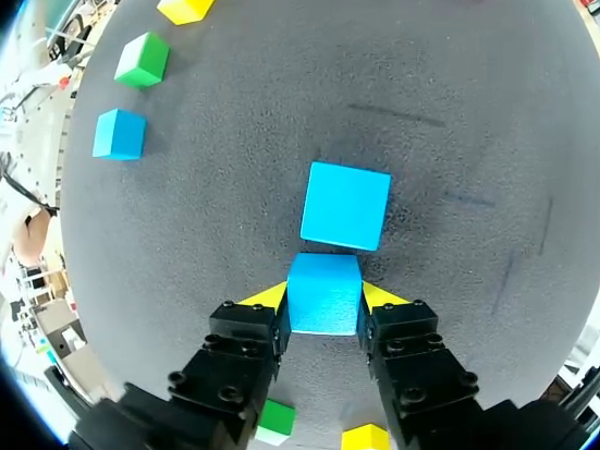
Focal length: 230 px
1. Determine the physical width of the blue cube at pixel x=347, y=197. I need it in inches. Number only.
1.2
2. What's the z-distance of the blue cube at pixel x=347, y=197 from the camera, in inches? Number only.
3.3
